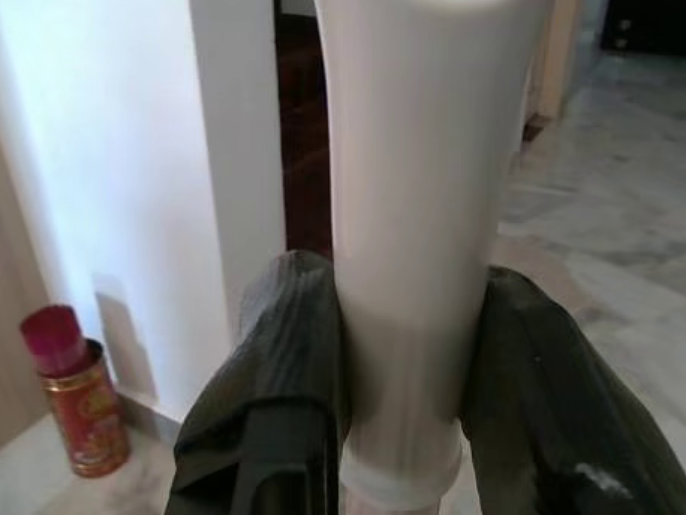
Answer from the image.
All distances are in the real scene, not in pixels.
Based on this photo, what's the distance between the spot at pixel (192,135) and the spot at pixel (159,235)? Answer: approx. 18.0 cm
The white wall seen at (99,111) vs the red can seen at (75,388): is the first one nearer the camera? Answer: yes
If I'm looking through this camera, how far away is the spot at pixel (231,180)? Answer: approx. 76.4 cm
